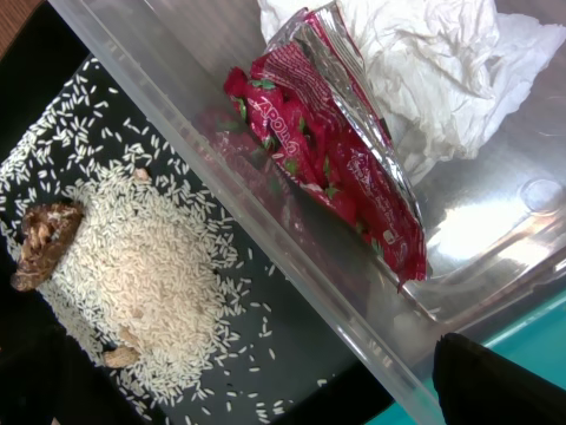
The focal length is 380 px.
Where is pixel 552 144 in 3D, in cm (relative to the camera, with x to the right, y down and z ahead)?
(12.9, -3.3, 19.2)

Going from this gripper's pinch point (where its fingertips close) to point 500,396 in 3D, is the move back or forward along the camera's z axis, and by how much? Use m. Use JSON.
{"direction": "back", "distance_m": 0.020}

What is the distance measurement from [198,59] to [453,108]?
0.138 metres

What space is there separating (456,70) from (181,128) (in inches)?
4.73

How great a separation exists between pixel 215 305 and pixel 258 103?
122mm

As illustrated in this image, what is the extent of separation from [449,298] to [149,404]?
0.659ft

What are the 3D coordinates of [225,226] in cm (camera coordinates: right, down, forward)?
(-3.4, 0.8, 22.6)

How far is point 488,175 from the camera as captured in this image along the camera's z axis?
0.651 ft

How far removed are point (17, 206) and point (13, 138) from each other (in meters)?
0.047

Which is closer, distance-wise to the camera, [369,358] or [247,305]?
[369,358]

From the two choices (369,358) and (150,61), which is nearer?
(369,358)

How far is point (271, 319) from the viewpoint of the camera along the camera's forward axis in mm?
227

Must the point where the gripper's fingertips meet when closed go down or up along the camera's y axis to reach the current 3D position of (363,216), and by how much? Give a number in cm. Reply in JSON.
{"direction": "up", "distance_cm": 3.2}

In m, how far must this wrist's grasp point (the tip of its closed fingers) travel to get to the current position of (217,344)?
0.151

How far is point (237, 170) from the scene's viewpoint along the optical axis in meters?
0.138

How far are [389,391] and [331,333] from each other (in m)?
0.109

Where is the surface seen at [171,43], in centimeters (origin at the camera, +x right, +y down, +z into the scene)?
(-6.4, -9.7, 21.5)

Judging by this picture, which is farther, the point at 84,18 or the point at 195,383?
the point at 195,383

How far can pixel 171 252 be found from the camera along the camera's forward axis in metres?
0.232

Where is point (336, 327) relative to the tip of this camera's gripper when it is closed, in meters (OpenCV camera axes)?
(0.024, 0.000, 0.021)

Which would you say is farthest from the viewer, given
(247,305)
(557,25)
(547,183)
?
(247,305)

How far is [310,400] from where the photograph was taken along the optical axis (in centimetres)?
22.9

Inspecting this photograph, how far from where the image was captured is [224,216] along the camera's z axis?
8.89 inches

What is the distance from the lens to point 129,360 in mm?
246

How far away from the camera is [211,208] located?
0.743 feet

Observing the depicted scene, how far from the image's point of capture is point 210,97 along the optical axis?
20.3 cm

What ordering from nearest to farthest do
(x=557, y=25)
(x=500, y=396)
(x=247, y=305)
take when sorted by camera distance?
(x=500, y=396), (x=557, y=25), (x=247, y=305)
